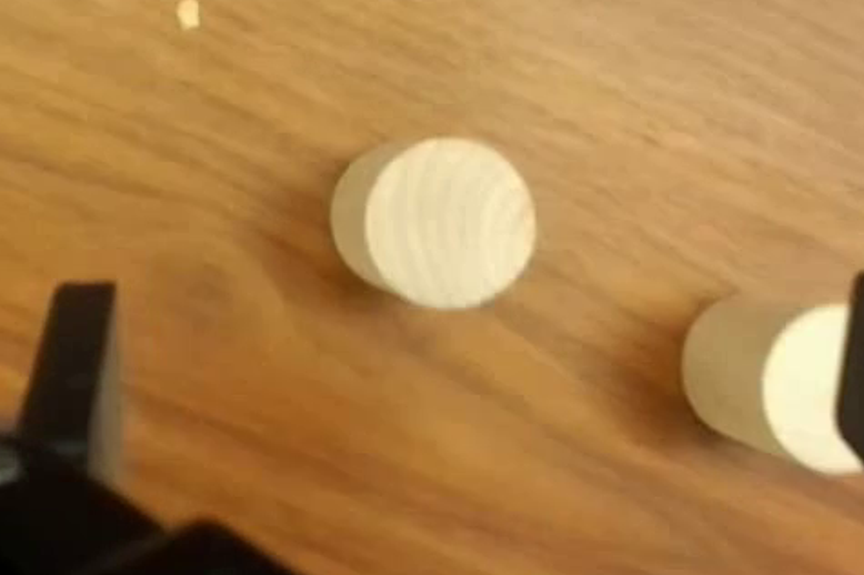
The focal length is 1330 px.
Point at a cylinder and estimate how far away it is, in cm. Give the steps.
Pixel: (446, 224)
Edge pixels: (425, 139), (442, 309)
Size in the image = √((442 − 425)² + (309 − 139)²) = 171 px
True size ≈ 3.0 cm
Depth = focal length × true size ÷ size in the image = 1330 × 3.0 ÷ 171 = 23.3 cm
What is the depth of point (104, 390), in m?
0.135
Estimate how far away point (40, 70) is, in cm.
25.0
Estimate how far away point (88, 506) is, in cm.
10.8
